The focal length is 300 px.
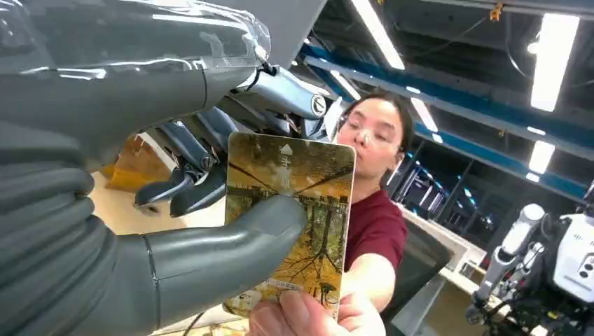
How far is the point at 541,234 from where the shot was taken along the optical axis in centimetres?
146.0

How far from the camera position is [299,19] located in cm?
37.6

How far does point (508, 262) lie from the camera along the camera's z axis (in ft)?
4.775

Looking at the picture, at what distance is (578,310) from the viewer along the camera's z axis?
131.2cm

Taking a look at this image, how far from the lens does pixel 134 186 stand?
2.332 ft

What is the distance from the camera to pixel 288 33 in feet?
1.247

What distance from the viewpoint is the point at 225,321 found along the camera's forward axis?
0.459 m

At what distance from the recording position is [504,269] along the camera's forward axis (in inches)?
57.76

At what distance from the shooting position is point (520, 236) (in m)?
1.461
